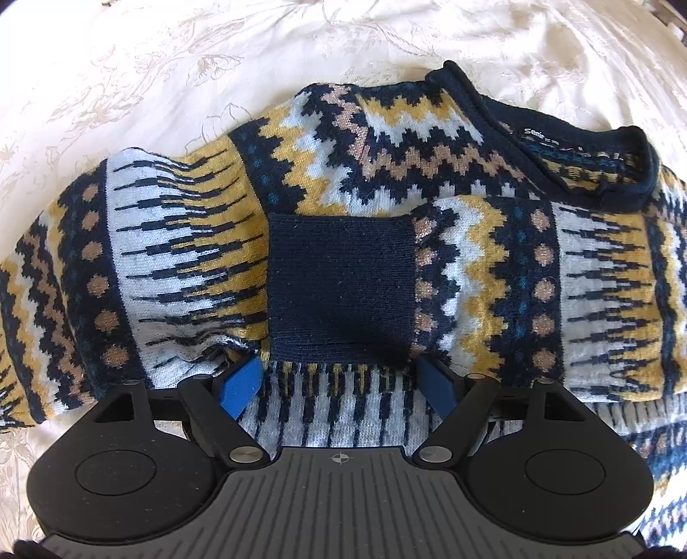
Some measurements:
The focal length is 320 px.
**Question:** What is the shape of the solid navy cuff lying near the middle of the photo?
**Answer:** Roughly square

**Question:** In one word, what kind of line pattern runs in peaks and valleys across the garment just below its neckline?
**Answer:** Zigzag

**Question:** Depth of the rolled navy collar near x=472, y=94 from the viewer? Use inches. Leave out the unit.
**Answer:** 6.1

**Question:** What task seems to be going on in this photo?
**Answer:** A gripper appears to be folding a sweater on a bed or cloth-covered surface.

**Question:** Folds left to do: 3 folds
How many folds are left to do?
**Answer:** 3 folds

